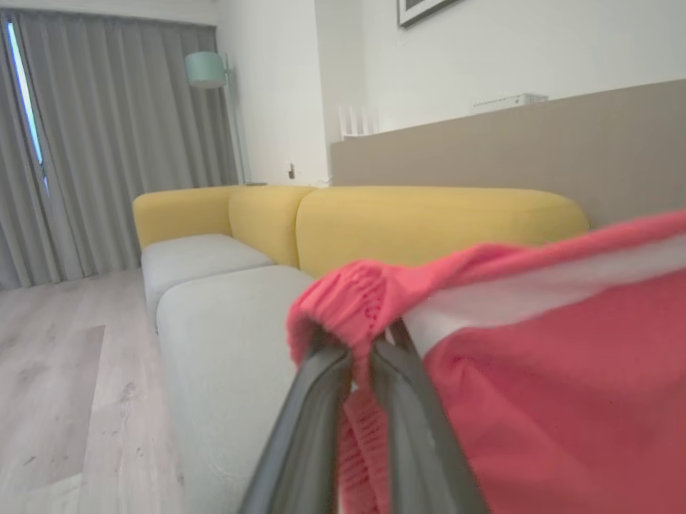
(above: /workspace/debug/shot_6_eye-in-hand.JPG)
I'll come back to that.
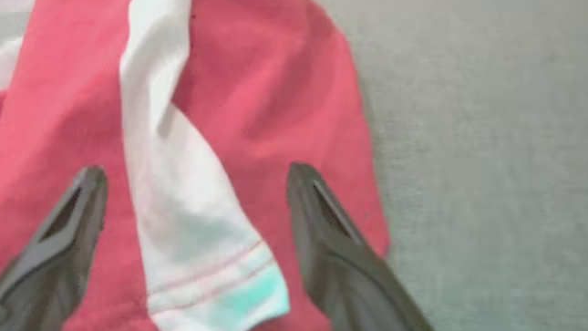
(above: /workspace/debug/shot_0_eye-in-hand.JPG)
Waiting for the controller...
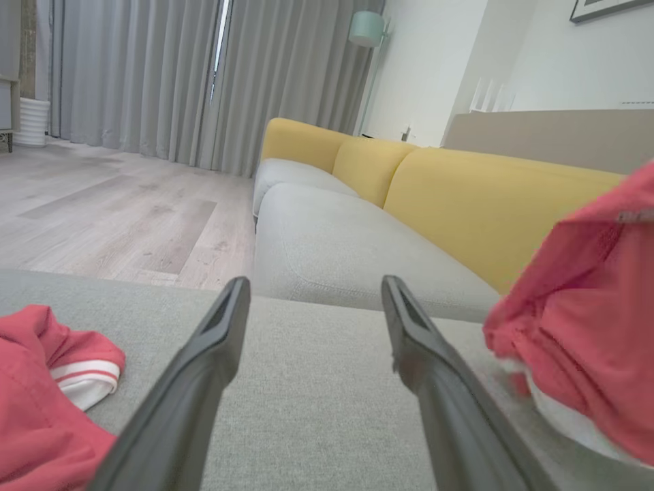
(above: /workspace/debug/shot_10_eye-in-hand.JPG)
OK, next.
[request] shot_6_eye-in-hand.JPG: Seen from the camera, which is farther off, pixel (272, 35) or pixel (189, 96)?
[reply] pixel (189, 96)
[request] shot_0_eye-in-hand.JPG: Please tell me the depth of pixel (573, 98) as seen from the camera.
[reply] 22 cm
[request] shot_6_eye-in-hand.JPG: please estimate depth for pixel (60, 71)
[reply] 274 cm
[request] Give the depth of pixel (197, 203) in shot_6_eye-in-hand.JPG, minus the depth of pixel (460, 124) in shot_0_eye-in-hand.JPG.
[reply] 235 cm
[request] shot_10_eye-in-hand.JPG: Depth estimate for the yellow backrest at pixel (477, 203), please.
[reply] 106 cm
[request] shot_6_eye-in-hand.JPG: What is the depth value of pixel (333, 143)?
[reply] 183 cm
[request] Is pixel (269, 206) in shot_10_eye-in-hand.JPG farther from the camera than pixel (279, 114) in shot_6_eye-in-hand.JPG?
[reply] no
